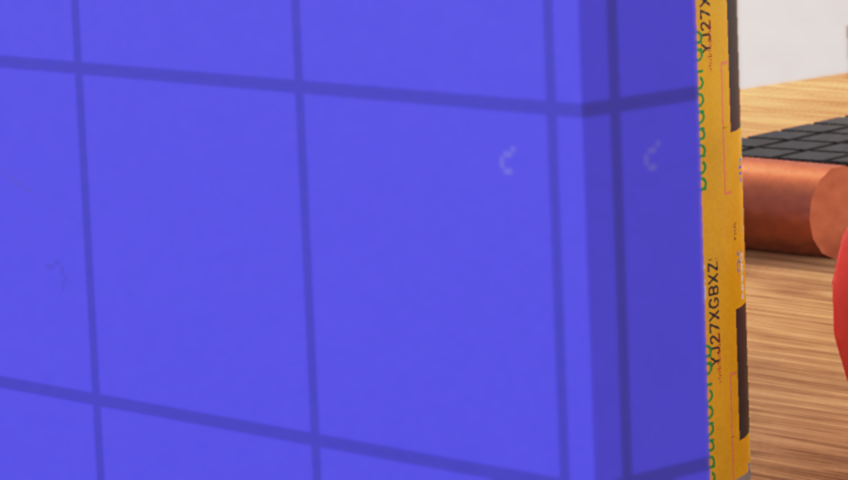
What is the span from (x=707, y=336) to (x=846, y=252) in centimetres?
7.1

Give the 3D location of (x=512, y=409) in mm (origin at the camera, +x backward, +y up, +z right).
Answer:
(-483, -21, 11)

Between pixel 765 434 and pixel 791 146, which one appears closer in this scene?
pixel 765 434

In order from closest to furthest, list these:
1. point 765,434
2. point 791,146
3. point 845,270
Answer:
point 845,270 < point 765,434 < point 791,146

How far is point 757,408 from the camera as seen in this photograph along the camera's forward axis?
3.023 feet

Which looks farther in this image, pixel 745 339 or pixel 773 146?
pixel 773 146

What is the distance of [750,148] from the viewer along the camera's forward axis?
4.111 feet

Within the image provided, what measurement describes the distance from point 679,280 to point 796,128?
81.6cm

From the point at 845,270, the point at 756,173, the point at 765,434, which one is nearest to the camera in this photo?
the point at 845,270

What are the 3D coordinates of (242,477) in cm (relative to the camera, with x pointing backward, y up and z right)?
(-52.4, -3.1, -2.4)

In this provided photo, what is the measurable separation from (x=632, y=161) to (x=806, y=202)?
65.4cm

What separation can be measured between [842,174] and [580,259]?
2.187 ft

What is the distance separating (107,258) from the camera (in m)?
0.54

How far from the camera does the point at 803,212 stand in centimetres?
112.3

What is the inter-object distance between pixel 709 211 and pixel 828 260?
372 millimetres

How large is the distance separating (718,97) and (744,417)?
0.213ft

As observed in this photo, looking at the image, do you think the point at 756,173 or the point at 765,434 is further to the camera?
the point at 756,173

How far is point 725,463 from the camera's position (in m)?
0.77

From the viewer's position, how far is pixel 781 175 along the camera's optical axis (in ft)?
3.72

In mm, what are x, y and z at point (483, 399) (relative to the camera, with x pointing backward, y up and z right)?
(-487, -20, 7)

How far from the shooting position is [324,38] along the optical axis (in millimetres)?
500

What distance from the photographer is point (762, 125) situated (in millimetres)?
1438

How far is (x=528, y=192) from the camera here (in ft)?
1.56
